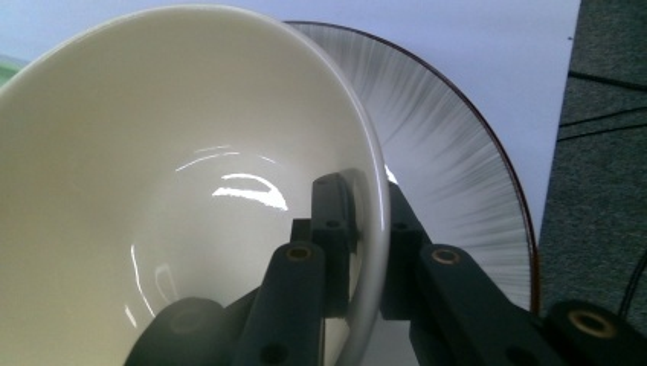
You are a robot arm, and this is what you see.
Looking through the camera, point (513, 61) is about 14.9 centimeters away.
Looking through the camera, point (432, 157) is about 12.4 centimeters away.
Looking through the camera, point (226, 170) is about 12.6 centimeters away.
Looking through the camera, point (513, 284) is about 9.9 centimeters away.
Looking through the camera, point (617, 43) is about 86.2 centimeters away.
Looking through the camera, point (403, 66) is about 12.3 centimeters away.
